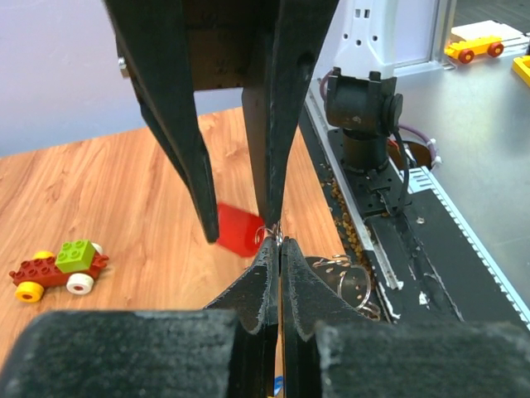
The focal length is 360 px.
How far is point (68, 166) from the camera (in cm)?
64.5
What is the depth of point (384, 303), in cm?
37.9
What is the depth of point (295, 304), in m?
0.081
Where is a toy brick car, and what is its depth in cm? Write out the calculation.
Location: (69, 269)
Edges: (12, 278), (106, 263)
Size in pixels = sqrt((106 - 12)^2 + (278 - 263)^2) = 95 px
Actual size: about 11.0 cm
Depth = focal length * actual size / size in pixels = 360 * 11.0 / 95 = 41.7 cm
